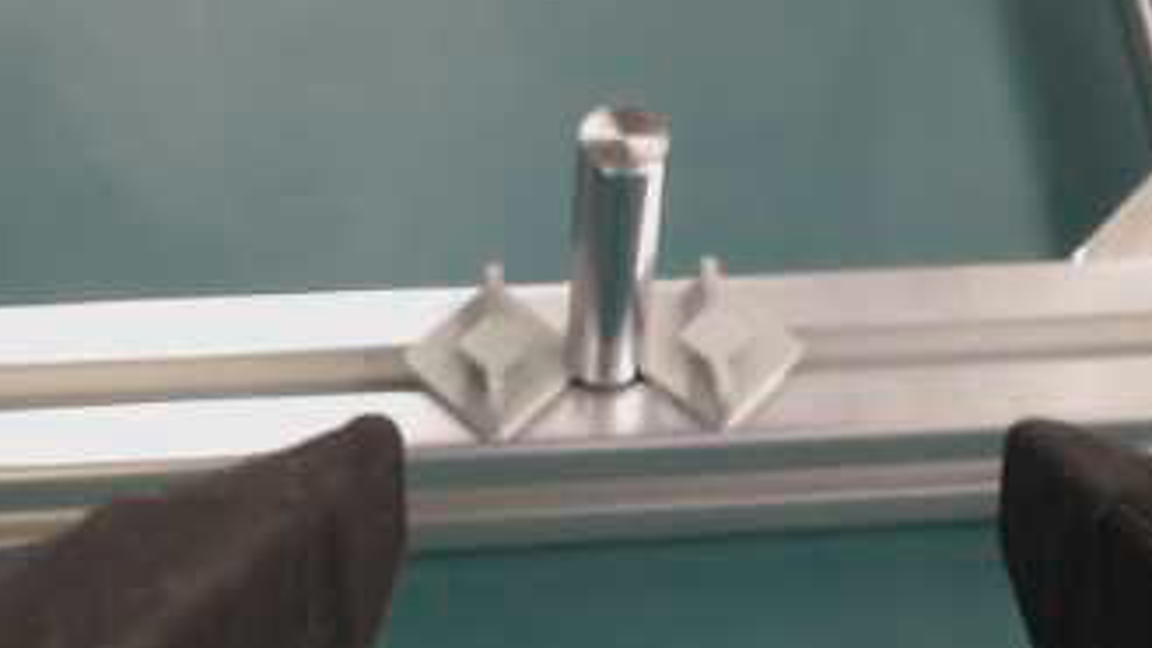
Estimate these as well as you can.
(1) What gripper opening do I need for the pins at (x=611, y=239)? Round it.
Solution: approx. 1 cm
(2) Could you estimate how far the pins at (x=611, y=239) is from the camera? Round it.
Solution: approx. 30 cm
